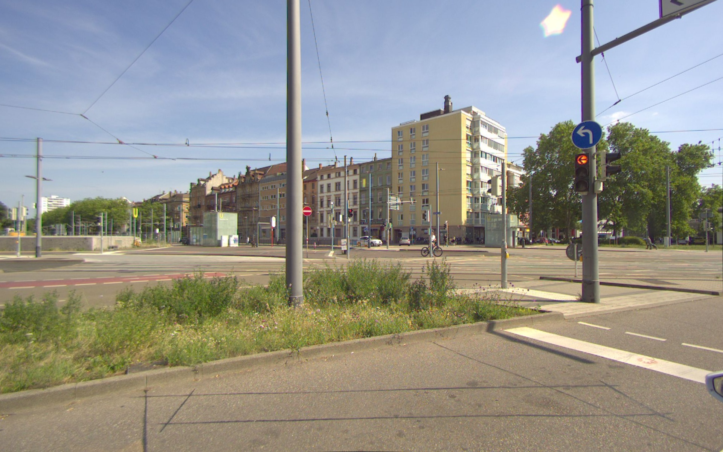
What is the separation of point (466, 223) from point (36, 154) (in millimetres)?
59273

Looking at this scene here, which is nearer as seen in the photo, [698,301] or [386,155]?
[698,301]

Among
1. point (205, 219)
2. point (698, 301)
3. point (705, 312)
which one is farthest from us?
point (205, 219)

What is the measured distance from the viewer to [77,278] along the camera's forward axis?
1175 cm

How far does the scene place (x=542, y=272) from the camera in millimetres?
14012

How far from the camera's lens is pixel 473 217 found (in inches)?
2693

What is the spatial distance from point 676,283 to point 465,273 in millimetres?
5971

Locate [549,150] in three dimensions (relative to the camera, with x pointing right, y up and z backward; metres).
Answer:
(34.09, 13.83, -68.40)

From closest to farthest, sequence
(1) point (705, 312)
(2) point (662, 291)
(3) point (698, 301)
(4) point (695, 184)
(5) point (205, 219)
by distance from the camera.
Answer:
1. (1) point (705, 312)
2. (3) point (698, 301)
3. (2) point (662, 291)
4. (5) point (205, 219)
5. (4) point (695, 184)

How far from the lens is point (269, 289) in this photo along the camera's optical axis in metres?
7.54

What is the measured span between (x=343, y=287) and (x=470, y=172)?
6509 cm

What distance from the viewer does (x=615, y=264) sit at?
17.4 meters

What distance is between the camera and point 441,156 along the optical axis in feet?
222

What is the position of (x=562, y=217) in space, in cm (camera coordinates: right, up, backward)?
(3442, 189, -6454)

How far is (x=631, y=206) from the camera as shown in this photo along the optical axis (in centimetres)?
5878

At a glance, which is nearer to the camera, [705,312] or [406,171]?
[705,312]

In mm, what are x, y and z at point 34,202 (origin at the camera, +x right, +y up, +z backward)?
(-20489, 1572, -23047)

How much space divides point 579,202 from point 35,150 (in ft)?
230

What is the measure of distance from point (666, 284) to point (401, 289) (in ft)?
26.1

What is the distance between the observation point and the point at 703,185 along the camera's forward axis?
6222 cm

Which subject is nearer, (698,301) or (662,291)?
(698,301)

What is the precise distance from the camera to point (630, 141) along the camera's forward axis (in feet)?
195

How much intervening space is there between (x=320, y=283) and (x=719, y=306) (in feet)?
26.5
